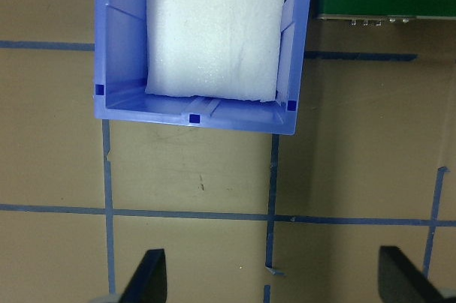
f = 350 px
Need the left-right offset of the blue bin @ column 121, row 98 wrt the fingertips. 15 centimetres left
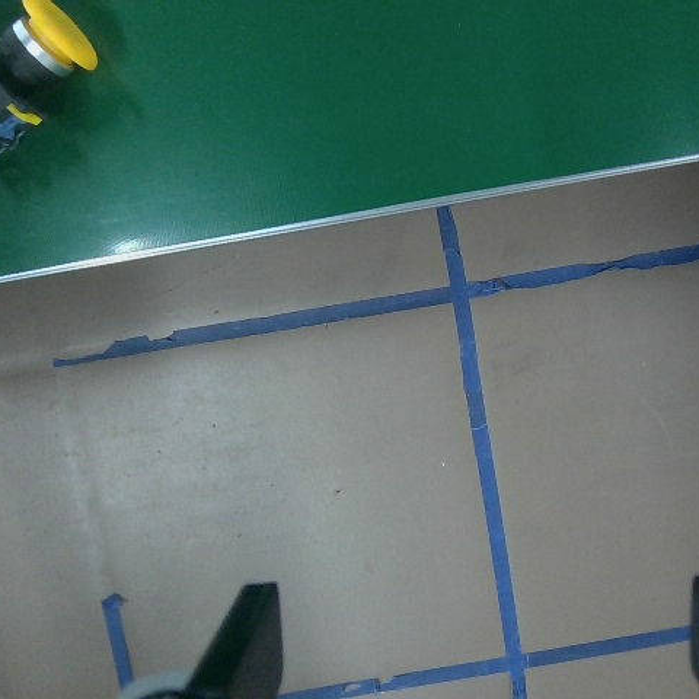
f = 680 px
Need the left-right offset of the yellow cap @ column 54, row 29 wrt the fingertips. 19 centimetres left
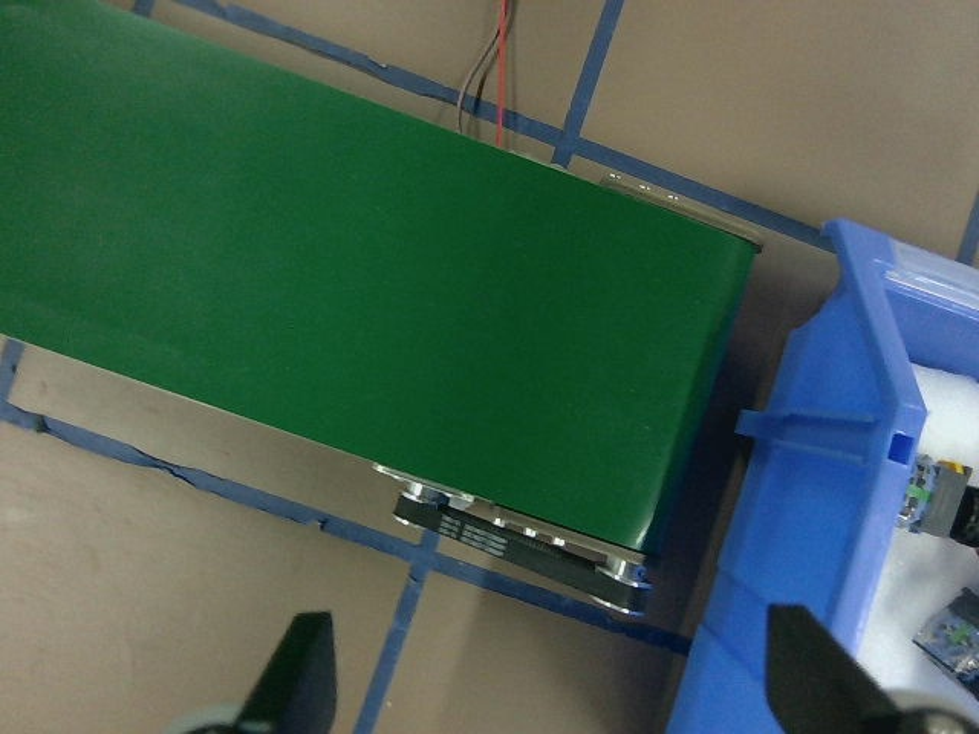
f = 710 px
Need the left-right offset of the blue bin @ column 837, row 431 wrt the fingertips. 13 centimetres right
